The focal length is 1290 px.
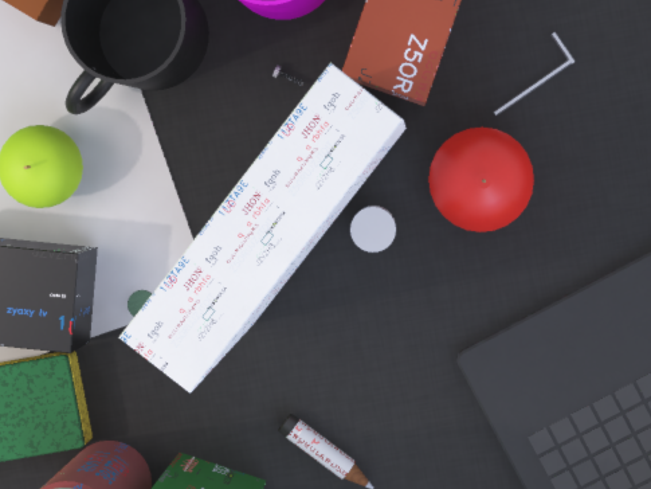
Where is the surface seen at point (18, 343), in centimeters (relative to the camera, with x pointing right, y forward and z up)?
(-23.1, 97.9, -7.4)

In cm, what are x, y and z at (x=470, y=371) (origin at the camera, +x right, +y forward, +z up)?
(11.4, 100.7, -9.9)

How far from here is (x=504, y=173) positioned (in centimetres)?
93.6

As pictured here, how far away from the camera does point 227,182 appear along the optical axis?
3.350ft

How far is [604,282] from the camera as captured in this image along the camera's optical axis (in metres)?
0.995

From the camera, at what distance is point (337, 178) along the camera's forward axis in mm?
721

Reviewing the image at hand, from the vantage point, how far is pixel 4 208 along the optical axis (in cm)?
103.3

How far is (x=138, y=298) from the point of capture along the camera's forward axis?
102.9 centimetres

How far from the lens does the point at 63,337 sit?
976 millimetres

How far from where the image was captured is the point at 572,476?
3.306ft

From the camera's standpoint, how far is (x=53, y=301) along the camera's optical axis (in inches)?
38.38
